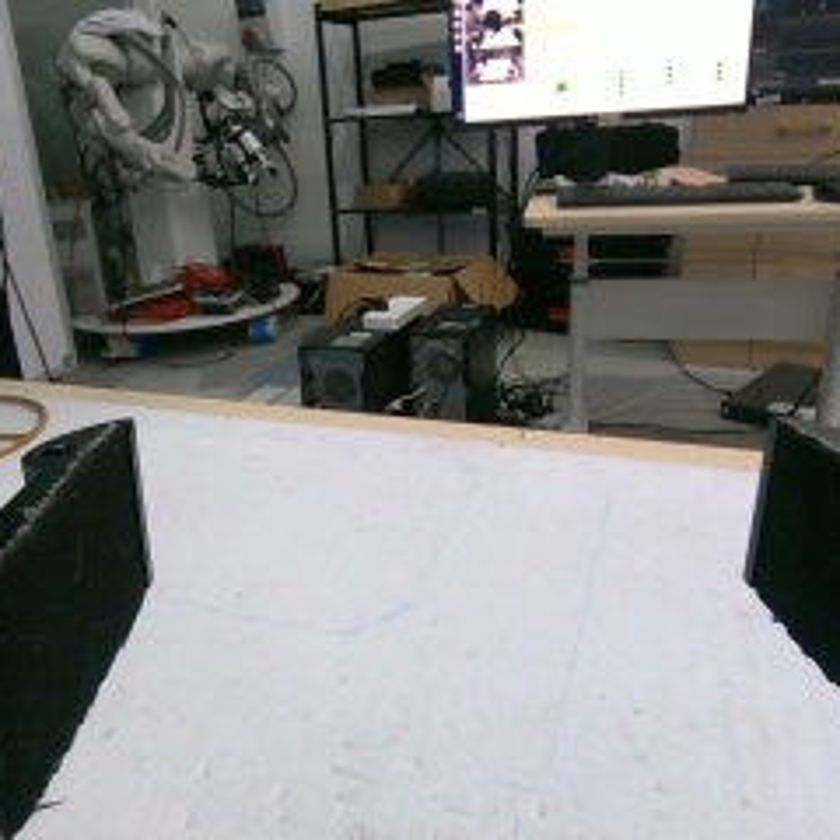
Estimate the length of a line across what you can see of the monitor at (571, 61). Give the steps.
Physical span ≈ 59.3 cm
Opposite edges: (456, 61), (747, 61)
Apparent span = 747 − 456 = 291 px
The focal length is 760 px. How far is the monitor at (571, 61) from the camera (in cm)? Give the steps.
Depth = focal length × physical span / apparent span = 760 × 59.3 / 291 = 154.9 cm
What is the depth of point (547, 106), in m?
1.658
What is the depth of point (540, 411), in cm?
217.7
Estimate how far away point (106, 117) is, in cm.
267.7
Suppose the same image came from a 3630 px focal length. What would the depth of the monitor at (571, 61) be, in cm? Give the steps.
Depth = focal length × physical span / apparent span = 3630 × 59.3 / 291 = 739.7 cm
